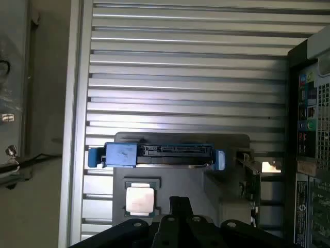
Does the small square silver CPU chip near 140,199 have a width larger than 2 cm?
yes
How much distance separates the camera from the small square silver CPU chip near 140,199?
about 304 mm
